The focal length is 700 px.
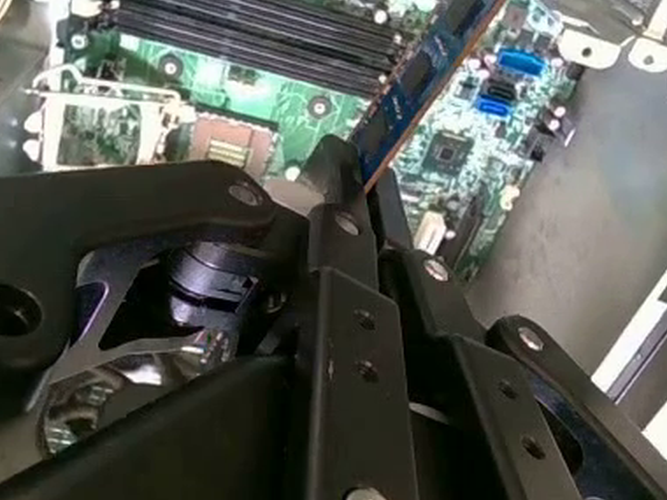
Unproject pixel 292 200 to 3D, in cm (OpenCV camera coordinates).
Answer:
(-0.8, -1.0, 13.3)

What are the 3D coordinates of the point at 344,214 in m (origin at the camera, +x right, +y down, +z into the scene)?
(0.002, -0.007, 0.128)

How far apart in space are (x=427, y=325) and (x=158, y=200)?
0.04m

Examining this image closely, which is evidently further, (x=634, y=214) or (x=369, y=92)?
(x=369, y=92)

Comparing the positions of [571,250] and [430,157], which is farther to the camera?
[430,157]

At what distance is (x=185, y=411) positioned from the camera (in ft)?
0.24

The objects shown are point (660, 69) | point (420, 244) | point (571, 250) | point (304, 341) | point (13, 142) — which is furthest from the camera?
point (420, 244)

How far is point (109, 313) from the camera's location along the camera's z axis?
94 mm

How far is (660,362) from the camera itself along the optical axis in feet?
0.78

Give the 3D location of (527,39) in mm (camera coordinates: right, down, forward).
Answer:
(93, -101, 327)

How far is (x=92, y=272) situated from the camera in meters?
0.09

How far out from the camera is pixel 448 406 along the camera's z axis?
0.09m

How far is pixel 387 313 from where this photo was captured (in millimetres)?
99

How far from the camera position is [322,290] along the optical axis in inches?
3.81

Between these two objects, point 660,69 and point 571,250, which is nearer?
point 660,69

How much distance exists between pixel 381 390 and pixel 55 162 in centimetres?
29.2

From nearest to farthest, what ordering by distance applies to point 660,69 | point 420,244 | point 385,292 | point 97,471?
point 97,471 < point 385,292 < point 660,69 < point 420,244

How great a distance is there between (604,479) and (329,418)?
0.05m

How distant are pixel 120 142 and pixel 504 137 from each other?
198mm

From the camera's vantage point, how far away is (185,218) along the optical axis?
98 millimetres

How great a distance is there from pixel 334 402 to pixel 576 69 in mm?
299

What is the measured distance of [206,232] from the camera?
4.07 inches
